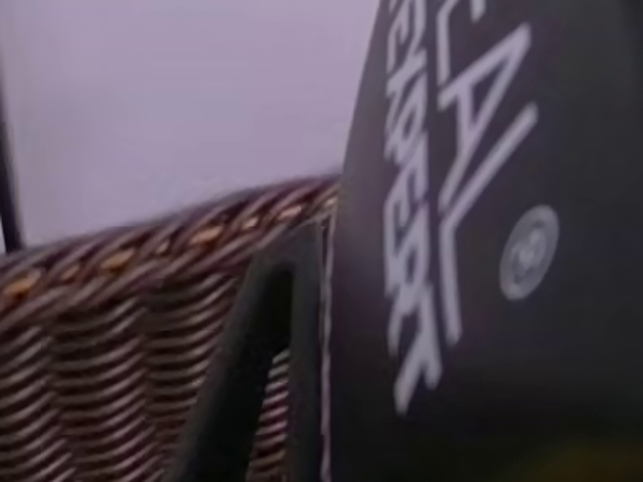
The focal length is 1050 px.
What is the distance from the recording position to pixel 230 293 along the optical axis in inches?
9.83

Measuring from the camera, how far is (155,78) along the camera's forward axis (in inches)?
8.56

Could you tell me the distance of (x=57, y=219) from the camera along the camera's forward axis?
233mm

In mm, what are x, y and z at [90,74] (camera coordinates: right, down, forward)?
(-45, -32, 209)

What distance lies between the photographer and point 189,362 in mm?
258

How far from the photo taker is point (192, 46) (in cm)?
21.5

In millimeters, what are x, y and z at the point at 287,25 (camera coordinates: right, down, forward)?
(-7, -45, 224)

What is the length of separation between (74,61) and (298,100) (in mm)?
57

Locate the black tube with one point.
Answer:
(533,241)

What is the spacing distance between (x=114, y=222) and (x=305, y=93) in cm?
5.3

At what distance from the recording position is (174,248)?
23.7 cm

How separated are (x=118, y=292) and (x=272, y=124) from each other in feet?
0.17

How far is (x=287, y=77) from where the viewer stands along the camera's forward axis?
0.772 ft

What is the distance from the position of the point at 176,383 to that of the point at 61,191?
6.0cm

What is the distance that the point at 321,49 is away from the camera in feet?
0.77
